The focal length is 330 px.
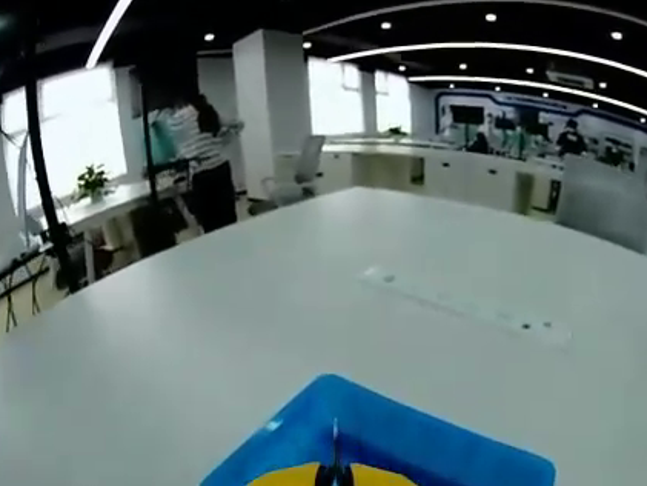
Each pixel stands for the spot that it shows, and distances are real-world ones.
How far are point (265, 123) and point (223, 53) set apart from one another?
5.315 feet

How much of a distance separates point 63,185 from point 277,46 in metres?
2.859

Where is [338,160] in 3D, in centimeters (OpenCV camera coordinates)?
(13.1, -73.5, 282.6)

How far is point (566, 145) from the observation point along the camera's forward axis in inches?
122.51

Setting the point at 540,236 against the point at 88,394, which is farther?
the point at 540,236

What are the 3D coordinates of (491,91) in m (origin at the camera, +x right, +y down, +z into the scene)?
(2.711, -2.676, 4.517)

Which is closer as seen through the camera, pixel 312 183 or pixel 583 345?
pixel 583 345

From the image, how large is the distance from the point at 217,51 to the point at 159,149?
3108 mm

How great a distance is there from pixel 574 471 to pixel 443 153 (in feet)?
7.844

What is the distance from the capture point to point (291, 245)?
2.010 ft

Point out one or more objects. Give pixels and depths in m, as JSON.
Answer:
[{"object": "blue container", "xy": [469, 479], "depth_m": 0.146}, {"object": "tweezers", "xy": [335, 442], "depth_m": 0.194}]

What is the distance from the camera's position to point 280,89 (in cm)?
319.5

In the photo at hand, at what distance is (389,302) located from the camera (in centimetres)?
39.2

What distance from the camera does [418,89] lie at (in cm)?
520.5

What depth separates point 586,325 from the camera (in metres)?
0.305

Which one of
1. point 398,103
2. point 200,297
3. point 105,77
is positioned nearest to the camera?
point 200,297

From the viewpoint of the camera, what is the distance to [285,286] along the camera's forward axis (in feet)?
1.477

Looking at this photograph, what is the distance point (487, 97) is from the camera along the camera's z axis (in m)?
4.610
